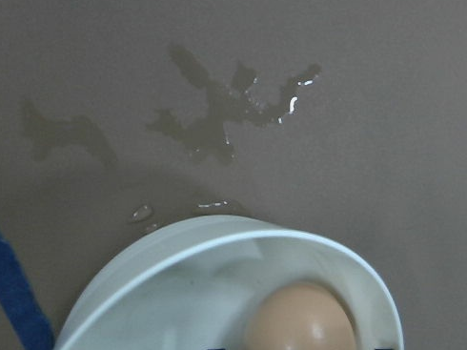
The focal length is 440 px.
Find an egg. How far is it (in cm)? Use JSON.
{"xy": [301, 323], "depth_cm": 15.8}
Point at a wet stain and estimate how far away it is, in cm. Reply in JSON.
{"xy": [50, 134], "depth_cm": 13.9}
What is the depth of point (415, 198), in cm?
21.1
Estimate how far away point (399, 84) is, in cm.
19.5
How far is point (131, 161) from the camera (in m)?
0.151
